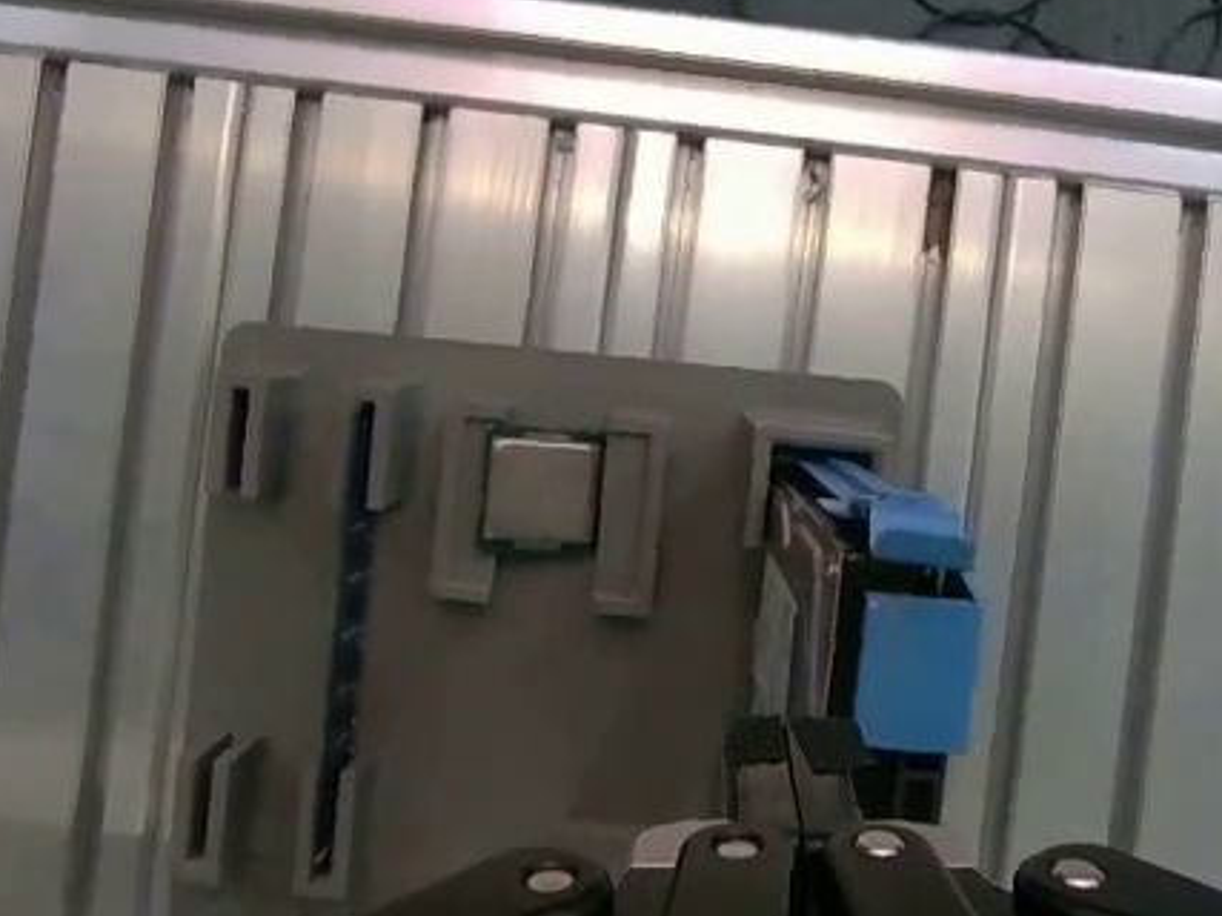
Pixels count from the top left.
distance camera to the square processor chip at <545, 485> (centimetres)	33
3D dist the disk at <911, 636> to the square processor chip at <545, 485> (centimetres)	16
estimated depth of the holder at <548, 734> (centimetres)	34
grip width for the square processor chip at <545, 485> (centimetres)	3
